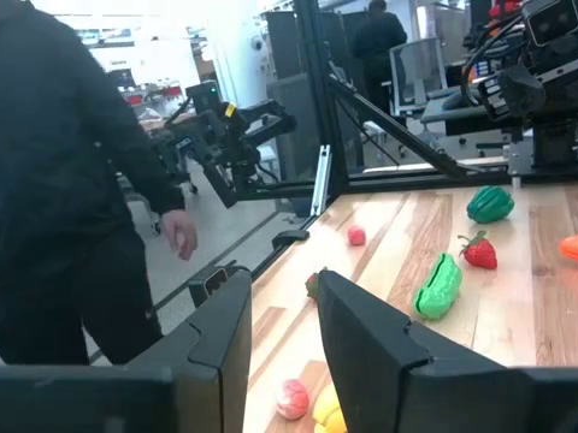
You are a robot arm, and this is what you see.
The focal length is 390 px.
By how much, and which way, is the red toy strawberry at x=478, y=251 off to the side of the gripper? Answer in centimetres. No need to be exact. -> right by 25
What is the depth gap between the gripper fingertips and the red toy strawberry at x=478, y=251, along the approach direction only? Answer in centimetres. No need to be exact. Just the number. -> 30
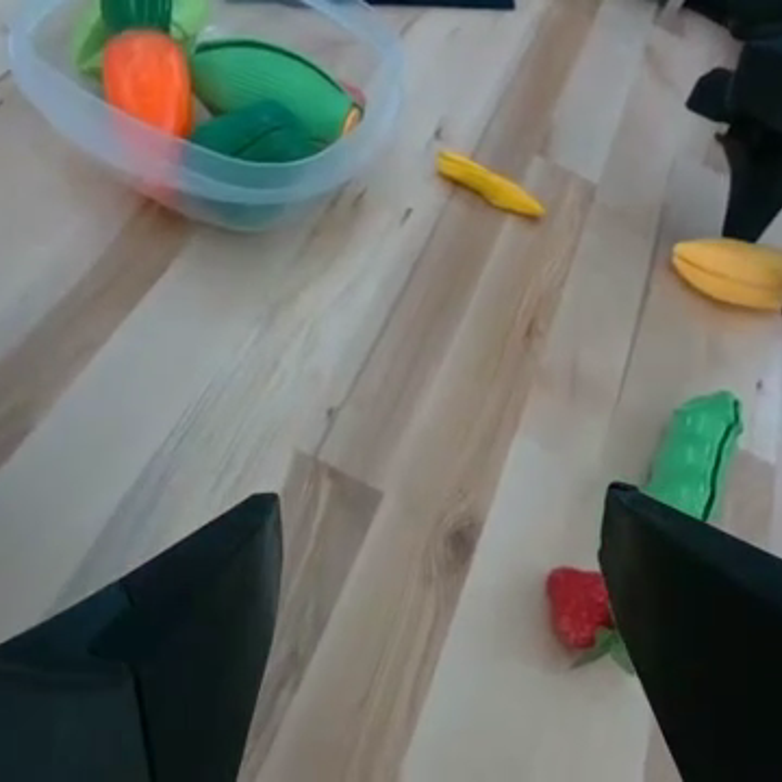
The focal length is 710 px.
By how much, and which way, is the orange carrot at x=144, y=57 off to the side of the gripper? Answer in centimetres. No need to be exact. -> left by 11
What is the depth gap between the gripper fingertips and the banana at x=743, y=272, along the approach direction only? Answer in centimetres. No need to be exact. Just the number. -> 30
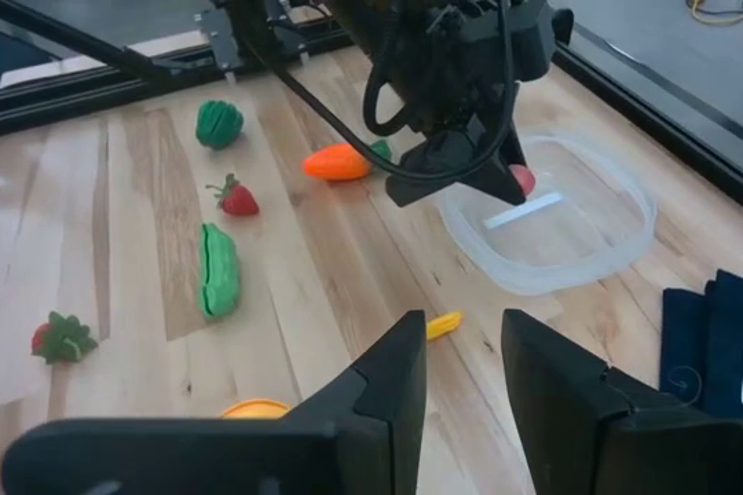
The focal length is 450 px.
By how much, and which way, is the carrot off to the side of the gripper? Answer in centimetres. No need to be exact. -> left by 10
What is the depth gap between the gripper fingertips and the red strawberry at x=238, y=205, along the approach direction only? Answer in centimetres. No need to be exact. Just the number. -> 33
